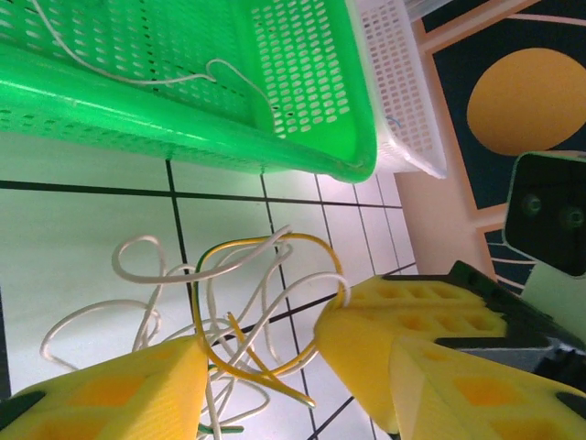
How far is the green basket at (294,48) from the end of the gripper fingers (m)? Leave out the unit.
0.303

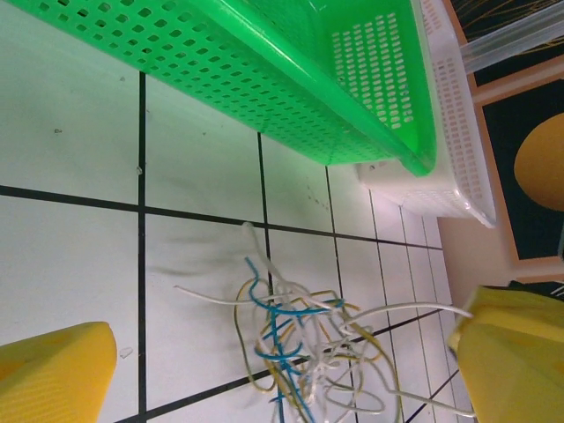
How far is the white basket at (456,189) from the end of the gripper fingers (m)? Leave out the unit.
0.282

